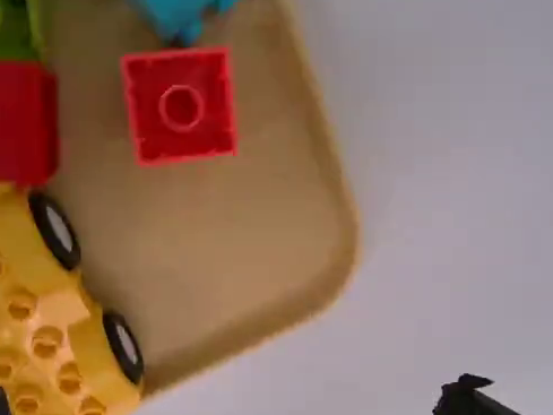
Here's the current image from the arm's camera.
Q: If the small red block @ x=180, y=107 should be pushed away from the larger red block @ x=1, y=121, do the fingers go on its left or right side in the camera image?
(A) right (B) left
A: (B)
Q: To get the small red block @ x=180, y=107 sliding toward the larger red block @ x=1, y=121, which side of it do I hit, right or left, camera view?
(A) left (B) right
A: (B)
